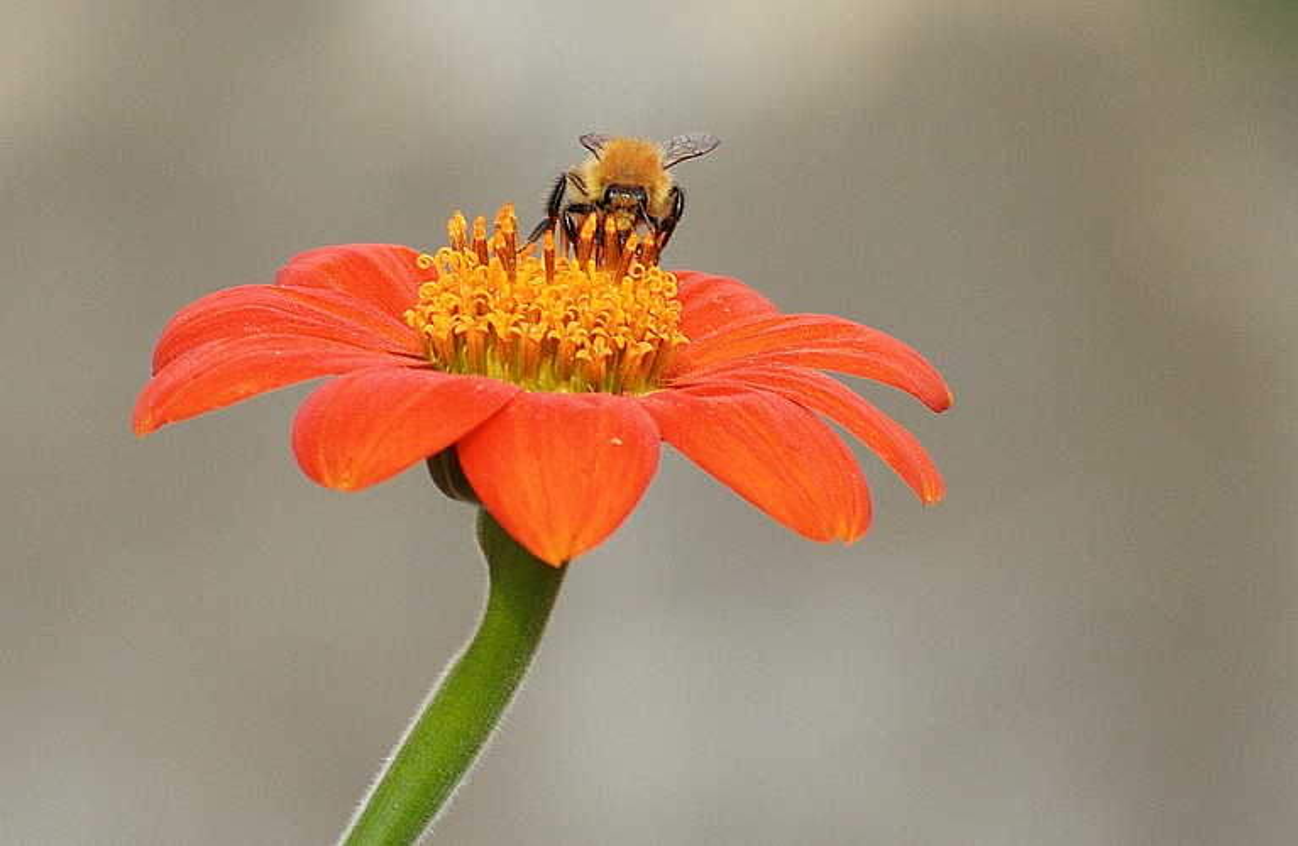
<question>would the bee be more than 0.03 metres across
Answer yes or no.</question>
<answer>No.</answer>
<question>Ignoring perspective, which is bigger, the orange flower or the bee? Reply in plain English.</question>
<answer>If the orange flower and the bee were placed side by side, the bigger would be the orange flower.</answer>
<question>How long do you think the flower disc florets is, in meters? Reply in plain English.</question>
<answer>Lengthwise, the flower disc florets comes in at around 0.02 metres.</answer>
